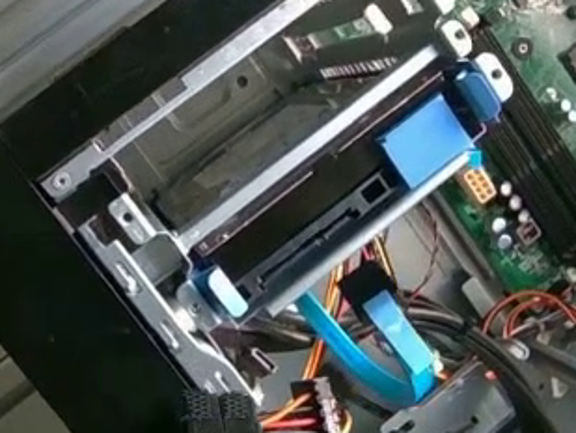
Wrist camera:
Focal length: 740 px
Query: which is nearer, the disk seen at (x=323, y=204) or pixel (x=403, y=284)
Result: disk seen at (x=323, y=204)
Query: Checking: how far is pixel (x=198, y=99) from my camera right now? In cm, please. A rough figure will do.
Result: 38
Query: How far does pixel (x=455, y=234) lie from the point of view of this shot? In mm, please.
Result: 424
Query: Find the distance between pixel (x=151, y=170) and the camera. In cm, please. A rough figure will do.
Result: 38
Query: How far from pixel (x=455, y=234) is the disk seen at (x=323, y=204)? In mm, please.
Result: 195
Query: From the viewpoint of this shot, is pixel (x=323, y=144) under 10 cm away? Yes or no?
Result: no
